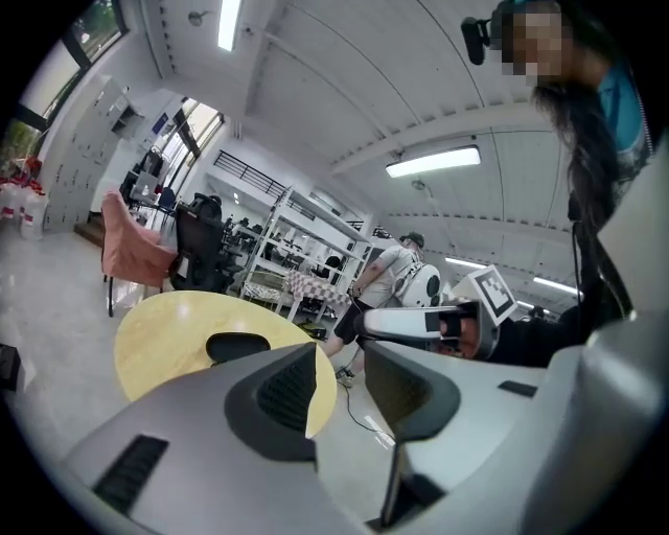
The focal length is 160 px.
Input: What's nearer the camera in this picture, the surface at 413,205 or the surface at 371,196?
Output: surface at 413,205
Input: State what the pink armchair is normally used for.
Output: Sitting on
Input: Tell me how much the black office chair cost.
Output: Can't tell its price from the photo
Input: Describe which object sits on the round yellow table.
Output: A dark, rounded object appears to be on the round yellow table.
Input: Find the distance between the point at pixel 239,346 and the camera. Give it in feet.
Output: 1.1
